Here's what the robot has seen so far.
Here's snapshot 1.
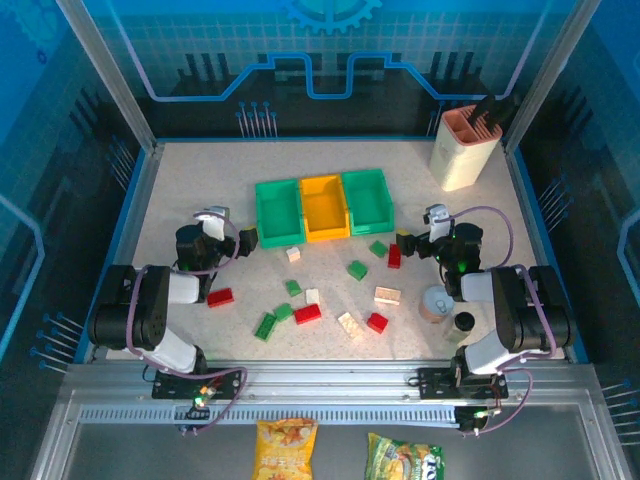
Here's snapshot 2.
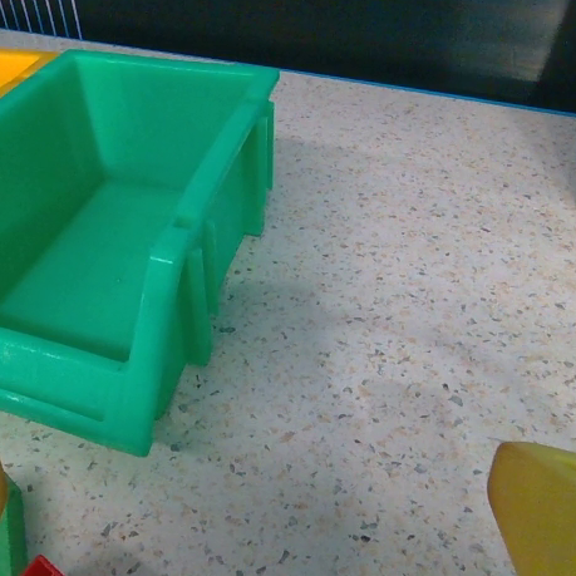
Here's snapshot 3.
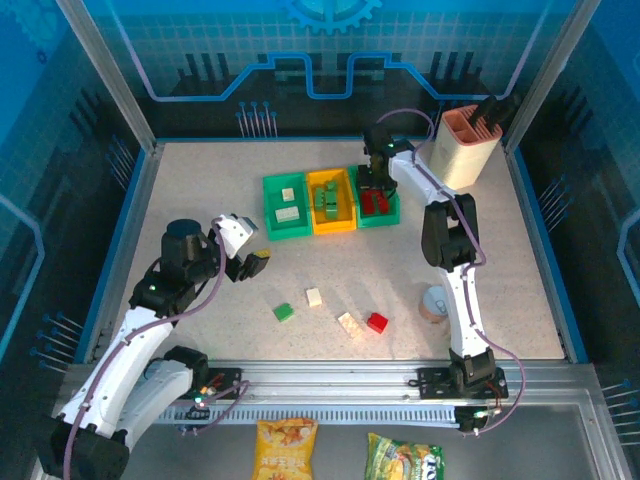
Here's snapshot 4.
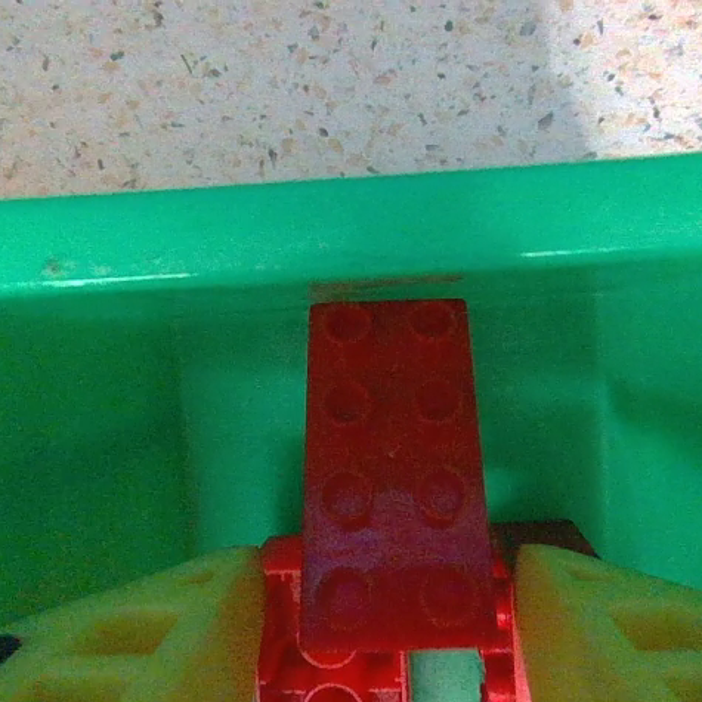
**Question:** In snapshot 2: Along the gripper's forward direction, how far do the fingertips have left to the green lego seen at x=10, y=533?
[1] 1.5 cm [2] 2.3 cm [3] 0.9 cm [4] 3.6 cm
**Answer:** 4

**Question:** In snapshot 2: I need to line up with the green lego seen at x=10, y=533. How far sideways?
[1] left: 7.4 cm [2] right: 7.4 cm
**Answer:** 1

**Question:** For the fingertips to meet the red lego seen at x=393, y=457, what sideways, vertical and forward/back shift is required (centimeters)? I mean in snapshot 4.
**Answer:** right: 0.1 cm, up: 1.9 cm, forward: 0.6 cm

